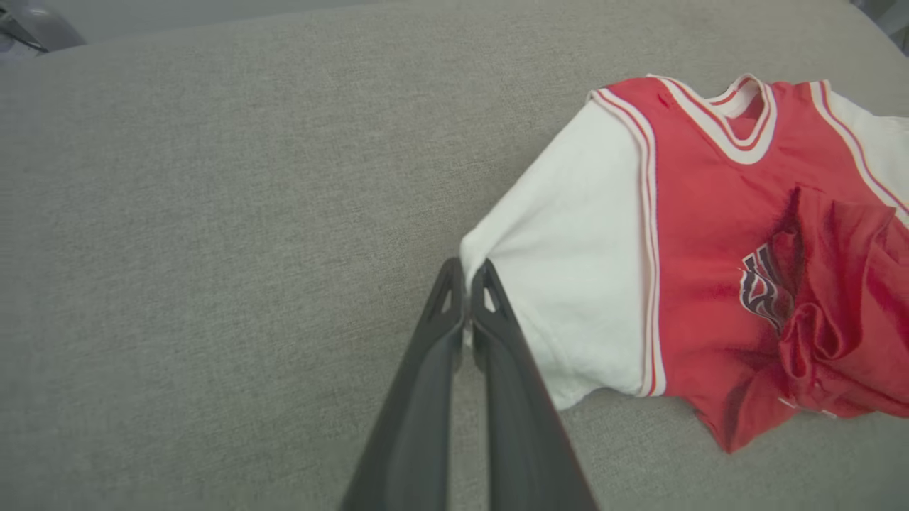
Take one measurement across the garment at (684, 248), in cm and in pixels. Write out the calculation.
Physical size ~ 18.7 cm
Endpoints: (684, 85), (684, 398)
Size in pixels = 398 - 85 = 313 px
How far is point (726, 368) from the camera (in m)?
0.206
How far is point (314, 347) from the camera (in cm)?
17.9
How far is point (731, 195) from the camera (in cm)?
20.6
